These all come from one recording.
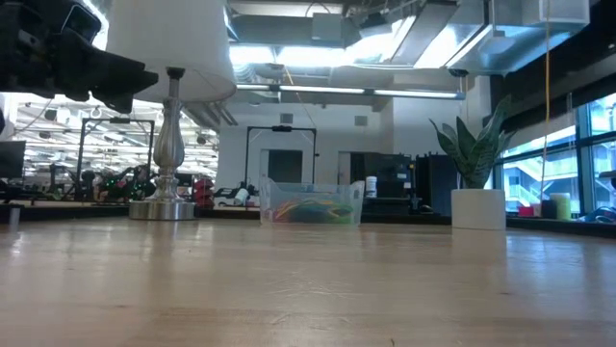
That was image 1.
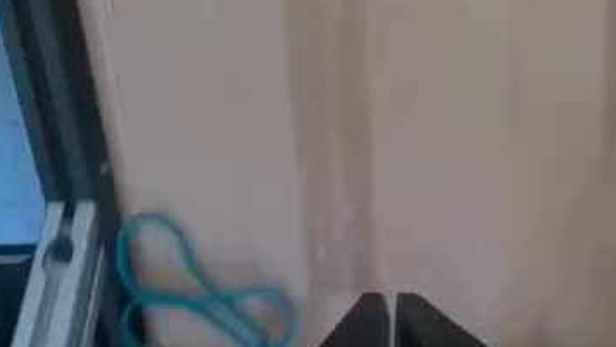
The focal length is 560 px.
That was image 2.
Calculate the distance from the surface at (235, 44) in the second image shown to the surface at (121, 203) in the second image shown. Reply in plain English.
The vector from the surface at (235, 44) in the second image shown to the surface at (121, 203) in the second image shown has a length of 7.4 centimeters.
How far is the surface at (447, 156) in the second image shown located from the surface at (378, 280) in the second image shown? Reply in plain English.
Going straight from the surface at (447, 156) in the second image shown to the surface at (378, 280) in the second image shown covers 5.4 centimeters.
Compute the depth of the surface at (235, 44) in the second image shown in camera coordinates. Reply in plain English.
From the look of it, the surface at (235, 44) in the second image shown is 18.9 centimeters from the camera.
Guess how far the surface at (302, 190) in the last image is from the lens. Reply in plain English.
The camera sees the surface at (302, 190) in the last image at a depth of 20.2 centimeters.
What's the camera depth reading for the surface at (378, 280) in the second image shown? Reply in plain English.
From the lens, the surface at (378, 280) in the second image shown is about 20.9 centimeters away.
